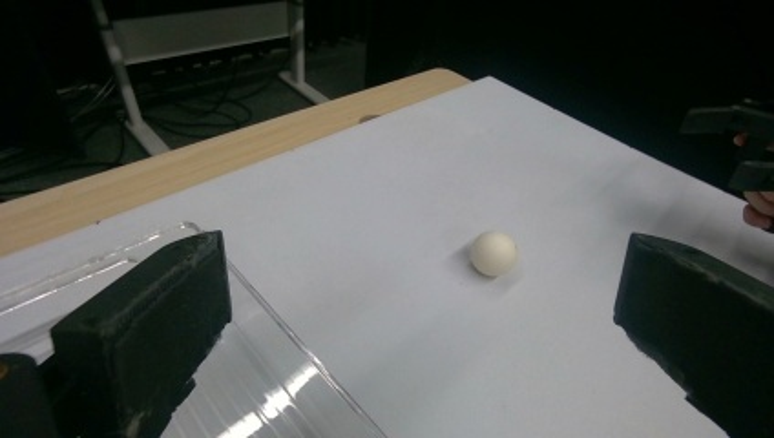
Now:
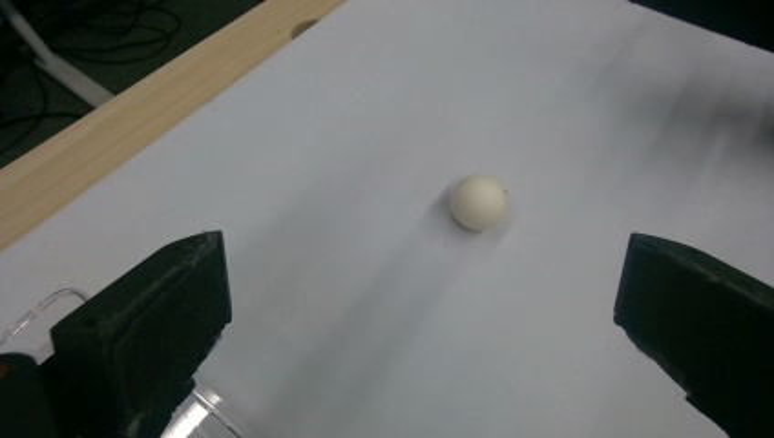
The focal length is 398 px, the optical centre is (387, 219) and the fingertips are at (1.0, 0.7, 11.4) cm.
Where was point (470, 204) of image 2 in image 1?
[486, 252]
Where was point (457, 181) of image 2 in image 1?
[476, 235]
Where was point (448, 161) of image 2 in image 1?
[470, 225]
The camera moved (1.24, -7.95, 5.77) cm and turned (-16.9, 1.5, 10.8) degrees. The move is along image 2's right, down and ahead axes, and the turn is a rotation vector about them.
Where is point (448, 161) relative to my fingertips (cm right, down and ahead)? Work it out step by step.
In image 1: (470, 225)
Lens distortion: small
Corrected for the turn = (470, 225) rotated by (16.9, -1.5, -10.8) degrees = (451, 90)
Disparity in y = 90 - 161 = -71 px
Pixels from centre = 90 - 219 = -129 px
Depth = (focal length * move down - pixels from centre * move ahead) / disparity = (398 * (-7.95) - (-129) * 5.77) / (-71) = (-3164.1 - (-744.33)) / (-71) = -2419.77 / (-71) = 34.1 cm
Right of the camera = (x - centre x) * depth / focal length = (448 - 387) * 34.1 / 398 = 5.2 cm
Down from the camera = (y - centre y) * depth / focal length = (161 - 219) * 34.1 / 398 = -5.0 cm
Offset = (right, down, depth) - fingertips = (5.2, -5.0, 34.1) - (1.0, 0.7, 11.4) = (4.2, -5.7, 22.7) cm
Would closing now pinch that exact spot? no
